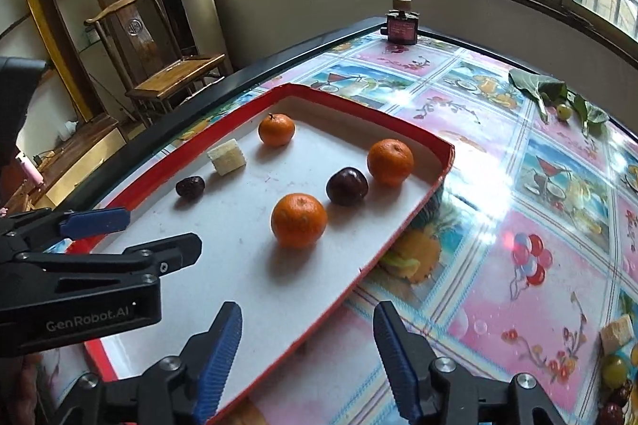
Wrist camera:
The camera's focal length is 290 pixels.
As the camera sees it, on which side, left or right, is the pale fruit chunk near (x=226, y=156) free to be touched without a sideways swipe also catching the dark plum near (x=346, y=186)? Left.
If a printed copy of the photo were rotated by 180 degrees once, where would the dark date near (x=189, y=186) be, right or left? Right.
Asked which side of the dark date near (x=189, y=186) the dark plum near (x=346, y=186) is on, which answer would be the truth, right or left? Right.
